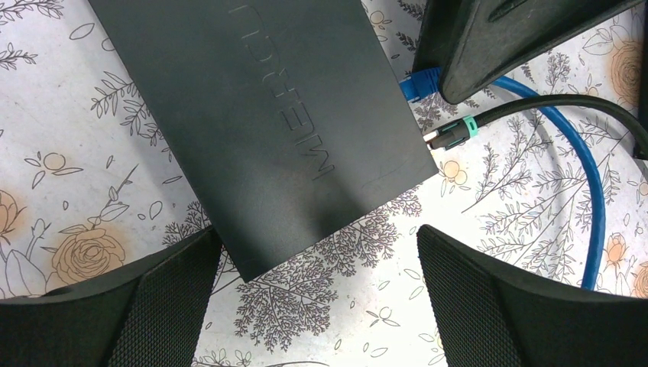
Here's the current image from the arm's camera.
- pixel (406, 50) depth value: 176 mm
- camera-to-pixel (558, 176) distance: 202 mm
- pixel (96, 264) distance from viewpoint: 141 mm
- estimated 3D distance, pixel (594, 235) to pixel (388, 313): 131 mm
